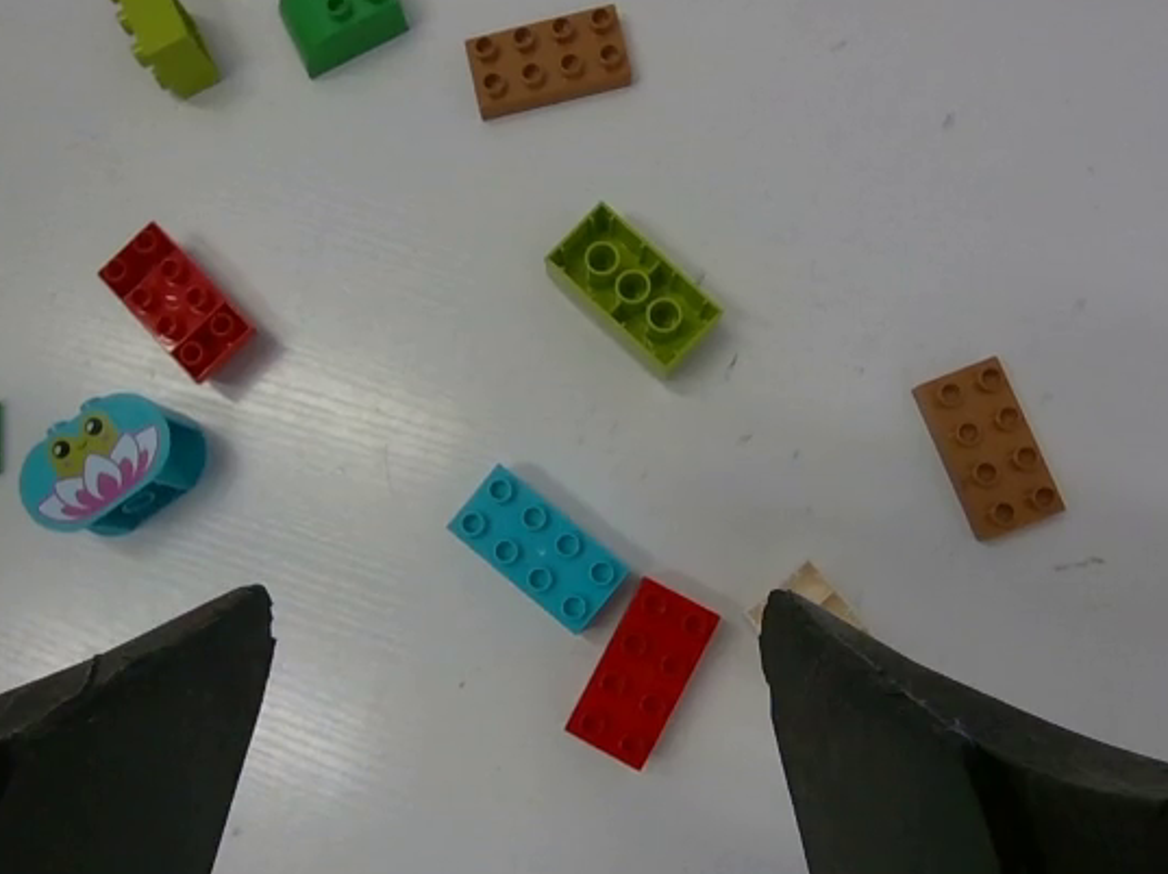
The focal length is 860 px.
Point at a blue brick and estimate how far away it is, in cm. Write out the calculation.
Pixel: (538, 546)
Endpoints: (472, 493), (606, 604)
Apparent size = sqrt((606 - 472)**2 + (604 - 493)**2) = 174 px
Physical size ~ 6.4 cm
Distance = focal length * physical size / apparent size = 860 * 6.4 / 174 = 31.6 cm
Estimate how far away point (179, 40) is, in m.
0.33
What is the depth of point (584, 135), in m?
0.35
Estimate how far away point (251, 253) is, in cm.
35.4
